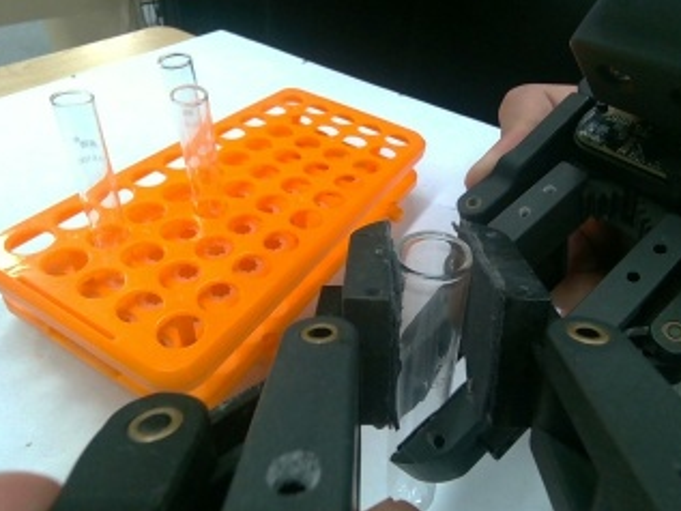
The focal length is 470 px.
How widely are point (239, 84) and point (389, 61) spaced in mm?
768

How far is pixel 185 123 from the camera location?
0.664 ft

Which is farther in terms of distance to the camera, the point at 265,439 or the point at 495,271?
the point at 495,271

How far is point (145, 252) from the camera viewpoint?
0.230 m

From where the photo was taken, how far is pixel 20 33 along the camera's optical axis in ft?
6.089

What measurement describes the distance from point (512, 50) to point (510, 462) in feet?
3.132

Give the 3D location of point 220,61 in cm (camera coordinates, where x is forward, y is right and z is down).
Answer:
(50.8, -12.7, -20.8)

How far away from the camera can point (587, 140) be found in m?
0.123

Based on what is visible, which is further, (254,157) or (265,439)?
(254,157)

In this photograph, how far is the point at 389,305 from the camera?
0.079m

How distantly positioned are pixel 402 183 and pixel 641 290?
23.4 cm

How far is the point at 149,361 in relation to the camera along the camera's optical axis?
0.182 metres

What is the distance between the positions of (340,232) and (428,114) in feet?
0.838

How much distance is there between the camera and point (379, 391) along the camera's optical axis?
8.2cm

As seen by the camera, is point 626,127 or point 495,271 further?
point 626,127

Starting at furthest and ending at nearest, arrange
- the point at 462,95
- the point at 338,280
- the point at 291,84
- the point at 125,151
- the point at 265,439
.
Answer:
the point at 462,95 → the point at 291,84 → the point at 125,151 → the point at 338,280 → the point at 265,439

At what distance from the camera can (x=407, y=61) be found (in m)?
1.110

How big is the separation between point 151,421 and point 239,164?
0.819 ft

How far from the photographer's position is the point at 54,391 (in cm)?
22.2

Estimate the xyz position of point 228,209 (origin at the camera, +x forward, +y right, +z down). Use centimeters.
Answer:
(25.2, -5.8, -2.4)

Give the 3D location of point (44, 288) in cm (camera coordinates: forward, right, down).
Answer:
(20.4, -12.3, 1.4)

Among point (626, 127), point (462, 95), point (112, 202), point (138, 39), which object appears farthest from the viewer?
point (462, 95)
